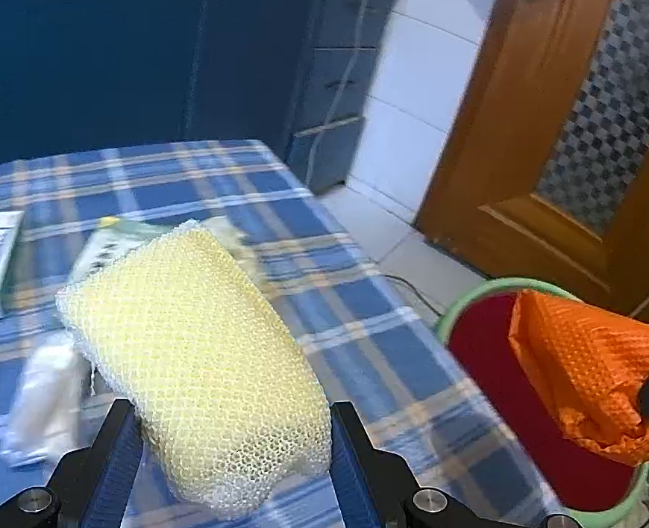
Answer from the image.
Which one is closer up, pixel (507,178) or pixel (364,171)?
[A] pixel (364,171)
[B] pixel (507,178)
[B]
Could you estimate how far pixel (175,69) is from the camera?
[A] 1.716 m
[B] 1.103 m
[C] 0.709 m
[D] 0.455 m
[C]
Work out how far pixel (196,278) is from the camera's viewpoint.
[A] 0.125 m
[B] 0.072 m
[A]
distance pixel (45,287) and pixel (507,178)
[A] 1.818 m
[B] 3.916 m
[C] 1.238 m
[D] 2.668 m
[C]
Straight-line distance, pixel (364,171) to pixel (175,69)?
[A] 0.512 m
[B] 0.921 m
[B]
